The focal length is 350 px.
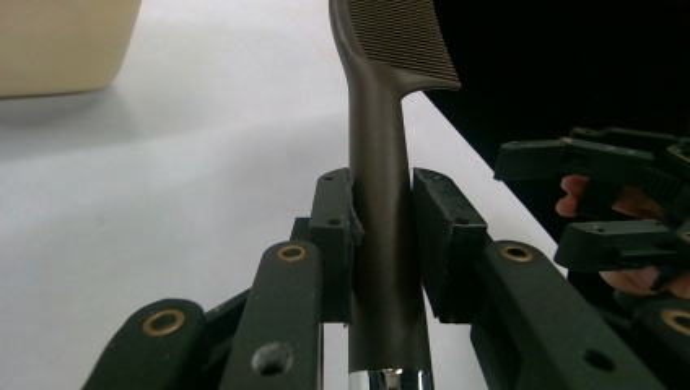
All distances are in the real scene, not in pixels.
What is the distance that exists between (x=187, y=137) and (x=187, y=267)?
0.077 metres

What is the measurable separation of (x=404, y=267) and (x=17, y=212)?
0.140 m

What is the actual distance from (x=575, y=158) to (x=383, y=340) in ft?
0.672

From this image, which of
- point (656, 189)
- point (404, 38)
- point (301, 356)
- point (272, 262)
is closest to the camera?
point (301, 356)

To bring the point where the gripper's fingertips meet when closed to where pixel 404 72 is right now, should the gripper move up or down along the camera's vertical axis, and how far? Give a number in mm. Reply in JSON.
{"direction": "up", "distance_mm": 46}

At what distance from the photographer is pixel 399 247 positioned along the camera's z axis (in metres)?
0.084

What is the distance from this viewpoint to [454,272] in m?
0.074

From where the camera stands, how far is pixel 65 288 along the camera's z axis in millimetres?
123

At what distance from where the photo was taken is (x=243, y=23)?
0.961ft

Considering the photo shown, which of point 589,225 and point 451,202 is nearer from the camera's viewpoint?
point 451,202

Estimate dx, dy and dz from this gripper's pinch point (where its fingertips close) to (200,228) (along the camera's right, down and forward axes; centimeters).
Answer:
(-7.8, 1.4, 5.6)

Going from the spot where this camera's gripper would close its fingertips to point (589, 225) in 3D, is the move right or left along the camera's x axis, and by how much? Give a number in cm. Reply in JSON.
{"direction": "right", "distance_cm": 9.6}

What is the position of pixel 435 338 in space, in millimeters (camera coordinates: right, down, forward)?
(56, 89, 219)

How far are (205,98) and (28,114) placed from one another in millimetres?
88

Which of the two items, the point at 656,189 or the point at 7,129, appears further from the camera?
the point at 656,189

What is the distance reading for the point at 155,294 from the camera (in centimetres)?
13.9

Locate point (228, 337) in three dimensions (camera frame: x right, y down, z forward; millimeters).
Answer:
(-22, 27, 66)

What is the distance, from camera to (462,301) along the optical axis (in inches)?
2.99

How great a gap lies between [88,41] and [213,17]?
0.154 metres

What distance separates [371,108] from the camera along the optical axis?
0.344ft

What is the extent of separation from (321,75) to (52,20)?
21.8 centimetres

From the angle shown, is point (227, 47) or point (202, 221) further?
point (227, 47)

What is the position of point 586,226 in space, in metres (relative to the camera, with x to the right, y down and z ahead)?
(0.103, 0.013, 0.150)

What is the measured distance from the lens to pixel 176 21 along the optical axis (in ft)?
0.795

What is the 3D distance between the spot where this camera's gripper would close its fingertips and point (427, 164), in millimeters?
243

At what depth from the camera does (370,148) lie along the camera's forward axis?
0.316 feet

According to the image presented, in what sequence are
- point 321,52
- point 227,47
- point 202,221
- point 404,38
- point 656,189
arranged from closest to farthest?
point 404,38, point 202,221, point 656,189, point 227,47, point 321,52
